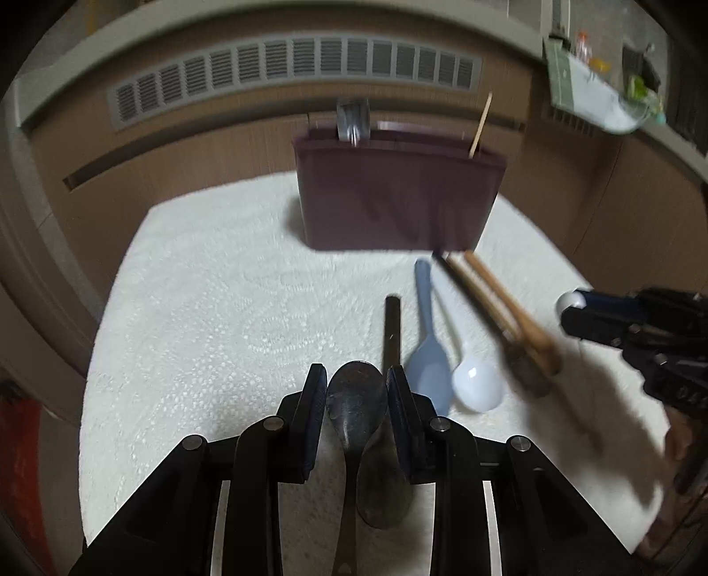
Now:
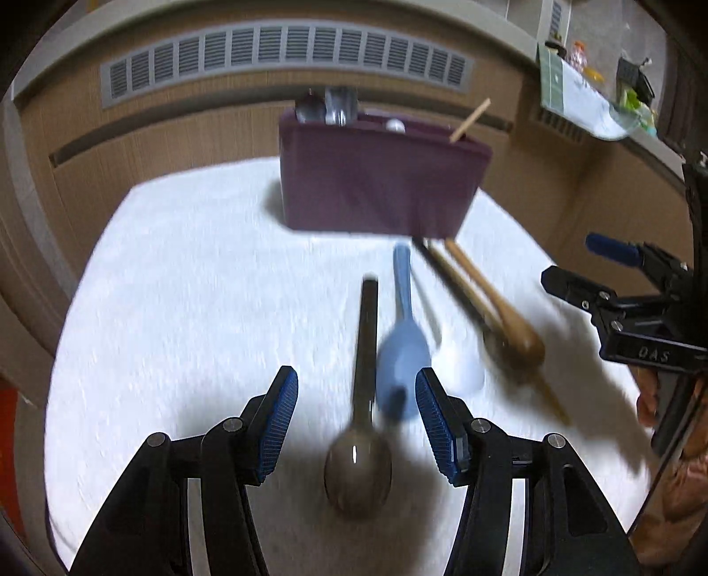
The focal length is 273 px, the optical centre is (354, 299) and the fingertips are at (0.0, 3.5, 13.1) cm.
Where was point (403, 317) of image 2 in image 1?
[425, 335]
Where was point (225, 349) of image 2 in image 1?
[256, 371]
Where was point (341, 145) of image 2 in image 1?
[357, 165]
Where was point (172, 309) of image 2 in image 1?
[201, 333]
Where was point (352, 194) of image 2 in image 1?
[372, 210]
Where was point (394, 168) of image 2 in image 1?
[411, 184]
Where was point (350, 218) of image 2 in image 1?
[371, 234]
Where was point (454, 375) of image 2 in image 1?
[474, 389]
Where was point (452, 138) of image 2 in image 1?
[469, 153]
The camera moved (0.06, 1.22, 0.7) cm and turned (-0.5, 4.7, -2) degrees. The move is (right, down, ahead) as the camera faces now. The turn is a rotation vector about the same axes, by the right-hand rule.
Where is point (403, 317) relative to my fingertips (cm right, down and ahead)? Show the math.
In image 1: (425, 335)
Lens distortion: small
Corrected for the turn = (425, 335) rotated by (0.5, -4.7, 2) degrees = (400, 334)
Disparity in y = 334 - 317 = 17 px
Pixels from centre = 334 - 299 = 35 px
Depth = (focal length · move down - pixels from centre · move ahead) / disparity = (273 · 1.22 - 35 · 0.7) / 17 = (333.06 - 24.5) / 17 = 308.56 / 17 = 18.2 cm
Right of the camera = (x - centre x) · depth / focal length = (403 - 354) · 18.2 / 273 = 3.3 cm
Down from the camera = (y - centre y) · depth / focal length = (317 - 299) · 18.2 / 273 = 1.2 cm
Offset = (right, down, depth) - fingertips = (3.3, 1.2, 18.2) - (0.0, 3.5, 13.1) = (3.3, -2.3, 5.1) cm
Is that point where the fingertips would close? no
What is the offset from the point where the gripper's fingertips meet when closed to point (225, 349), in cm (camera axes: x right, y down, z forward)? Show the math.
In image 1: (256, 371)
Lens distortion: small
Corrected for the turn = (256, 371) rotated by (0.5, -4.7, 2) degrees = (228, 367)
Disparity in y = 367 - 349 = 18 px
Pixels from centre = 367 - 299 = 68 px
Depth = (focal length · move down - pixels from centre · move ahead) / disparity = (273 · 1.22 - 68 · 0.7) / 18 = (333.06 - 47.6) / 18 = 285.46 / 18 = 15.9 cm
Right of the camera ≈ -8.3 cm
Down from the camera ≈ 3.2 cm
Offset = (right, down, depth) - fingertips = (-8.3, 3.2, 15.9) - (0.0, 3.5, 13.1) = (-8.3, -0.3, 2.8) cm
Is that point where the fingertips would close? no
